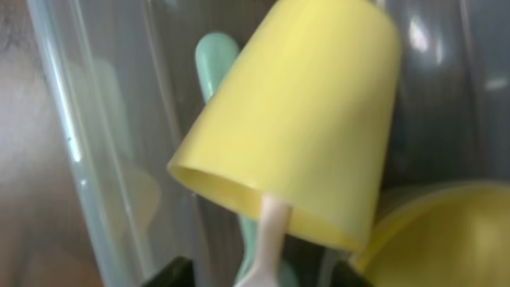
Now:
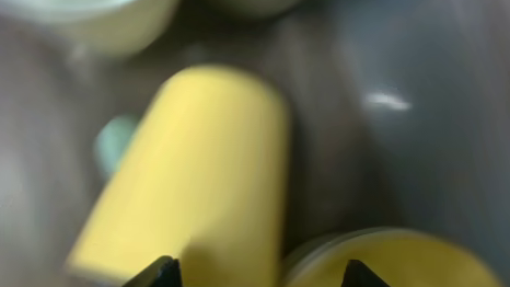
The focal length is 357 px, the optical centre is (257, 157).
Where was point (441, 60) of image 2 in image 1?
out of view
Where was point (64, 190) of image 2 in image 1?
[156, 95]
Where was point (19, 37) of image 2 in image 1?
out of view
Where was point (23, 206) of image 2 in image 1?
[115, 105]
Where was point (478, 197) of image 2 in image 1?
out of view
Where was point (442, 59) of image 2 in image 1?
out of view
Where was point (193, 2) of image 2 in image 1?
out of view
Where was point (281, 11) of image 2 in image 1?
out of view
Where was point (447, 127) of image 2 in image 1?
out of view
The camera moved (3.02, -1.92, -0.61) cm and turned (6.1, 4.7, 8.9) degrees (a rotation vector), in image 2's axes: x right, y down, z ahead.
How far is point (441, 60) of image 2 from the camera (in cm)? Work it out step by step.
In image 1: out of view, so can't triangulate
Depth by eye ≈ 22.4 cm
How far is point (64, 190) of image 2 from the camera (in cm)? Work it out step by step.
In image 1: (156, 95)
Lens distortion: small
With the camera's turn undone = (156, 95) rotated by (-6.1, -4.7, -8.9) degrees = (119, 151)
Shift in x = 119 - 64 = 55 px
Pixels from centre = 119 - 257 = -138 px
Depth = (focal length · move right - pixels from centre · move ahead) / shift = (357 · 3.02 - (-138) · (-0.61)) / 55 = (1078.14 - 84.18) / 55 = 993.96 / 55 = 18.1 cm
